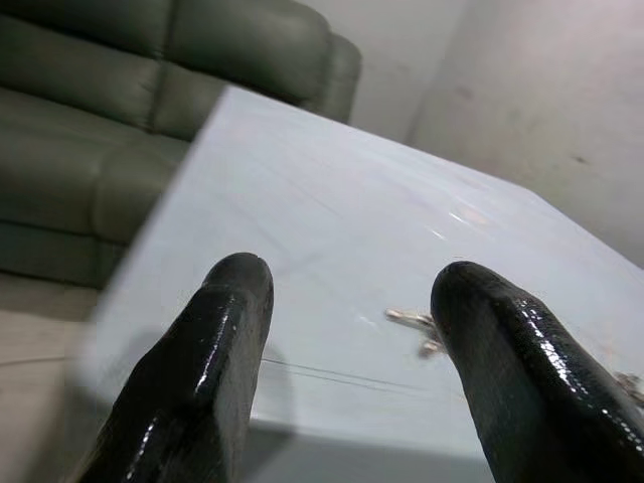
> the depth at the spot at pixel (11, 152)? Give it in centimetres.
85.8
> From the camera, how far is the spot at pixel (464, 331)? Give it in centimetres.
8.7
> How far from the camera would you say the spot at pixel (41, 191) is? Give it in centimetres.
87.4
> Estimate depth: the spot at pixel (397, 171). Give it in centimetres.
69.6
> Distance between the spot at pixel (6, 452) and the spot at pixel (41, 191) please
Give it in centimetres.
52.3
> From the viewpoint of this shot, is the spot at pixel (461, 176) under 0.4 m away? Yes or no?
no
